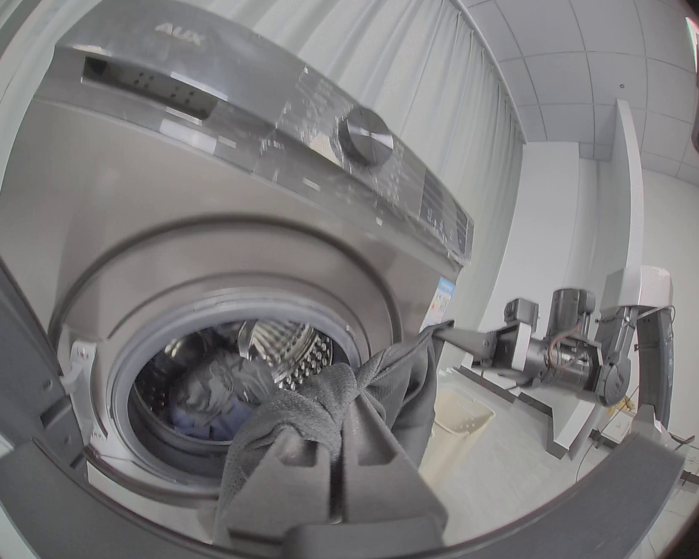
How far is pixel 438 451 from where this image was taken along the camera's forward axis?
0.539m

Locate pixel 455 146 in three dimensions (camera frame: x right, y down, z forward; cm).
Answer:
(69.7, -83.3, 119.2)

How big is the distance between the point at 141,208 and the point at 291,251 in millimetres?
130

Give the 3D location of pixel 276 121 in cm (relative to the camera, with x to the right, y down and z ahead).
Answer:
(-5.5, -12.3, 13.9)

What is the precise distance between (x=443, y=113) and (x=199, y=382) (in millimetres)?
1604

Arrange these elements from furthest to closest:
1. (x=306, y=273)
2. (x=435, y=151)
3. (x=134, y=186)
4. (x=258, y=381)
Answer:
(x=435, y=151)
(x=258, y=381)
(x=306, y=273)
(x=134, y=186)

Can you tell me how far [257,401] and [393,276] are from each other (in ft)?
1.234

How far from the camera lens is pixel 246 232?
167 mm

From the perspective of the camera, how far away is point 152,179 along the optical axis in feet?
0.358

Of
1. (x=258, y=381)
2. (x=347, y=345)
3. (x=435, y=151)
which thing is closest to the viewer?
(x=347, y=345)

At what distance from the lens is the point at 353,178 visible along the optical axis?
197 millimetres

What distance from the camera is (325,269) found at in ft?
0.738

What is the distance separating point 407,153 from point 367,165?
8.6cm

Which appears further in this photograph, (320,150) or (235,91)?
(320,150)

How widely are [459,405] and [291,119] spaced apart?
111.9cm

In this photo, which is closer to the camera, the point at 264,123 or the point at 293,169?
the point at 264,123

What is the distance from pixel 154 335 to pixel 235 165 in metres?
0.155

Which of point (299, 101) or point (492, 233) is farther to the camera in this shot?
point (492, 233)

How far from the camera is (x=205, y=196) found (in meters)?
0.136

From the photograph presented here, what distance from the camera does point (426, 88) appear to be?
35.85 inches

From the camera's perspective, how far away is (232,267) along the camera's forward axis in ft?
0.563

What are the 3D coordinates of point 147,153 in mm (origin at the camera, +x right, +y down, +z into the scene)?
(-140, -88, 100)

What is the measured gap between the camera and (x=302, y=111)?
0.151 m
